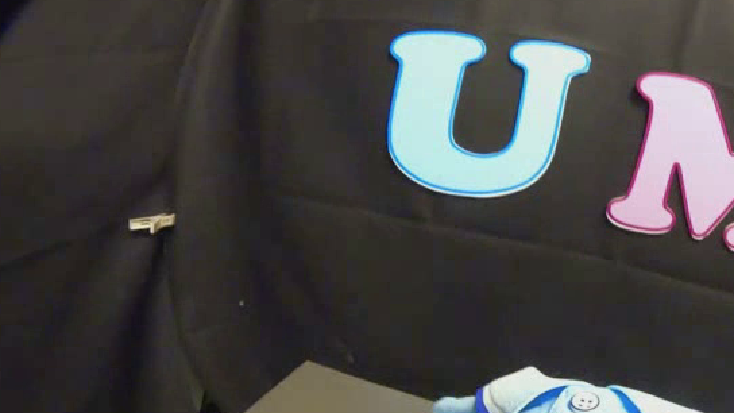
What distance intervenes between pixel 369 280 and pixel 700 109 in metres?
0.695

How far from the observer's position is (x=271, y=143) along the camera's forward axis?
2.885 ft

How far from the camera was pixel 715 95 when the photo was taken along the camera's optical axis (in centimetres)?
53.5

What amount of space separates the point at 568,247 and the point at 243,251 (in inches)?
27.20

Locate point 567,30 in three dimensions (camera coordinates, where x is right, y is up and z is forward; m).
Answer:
(0.285, 0.347, 0.630)

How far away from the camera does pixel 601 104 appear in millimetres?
627

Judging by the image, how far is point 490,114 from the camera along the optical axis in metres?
0.703

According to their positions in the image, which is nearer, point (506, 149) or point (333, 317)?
point (506, 149)

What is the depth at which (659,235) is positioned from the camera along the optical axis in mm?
613

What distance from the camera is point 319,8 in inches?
31.05

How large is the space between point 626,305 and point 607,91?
43.6 centimetres

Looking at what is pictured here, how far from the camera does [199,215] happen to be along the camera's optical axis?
0.918 m

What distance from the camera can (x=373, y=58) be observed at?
30.09 inches

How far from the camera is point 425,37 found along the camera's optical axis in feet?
2.355

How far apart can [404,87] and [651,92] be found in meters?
0.409

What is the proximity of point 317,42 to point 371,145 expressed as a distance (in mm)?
263

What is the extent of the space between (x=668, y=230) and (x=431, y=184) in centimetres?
41.9

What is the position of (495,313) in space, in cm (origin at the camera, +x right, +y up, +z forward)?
(23.3, -22.6, 76.5)

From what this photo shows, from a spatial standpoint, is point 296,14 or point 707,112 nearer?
point 707,112

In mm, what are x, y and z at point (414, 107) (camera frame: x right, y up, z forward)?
(69, 193, 748)

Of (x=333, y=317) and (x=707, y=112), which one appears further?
(x=333, y=317)
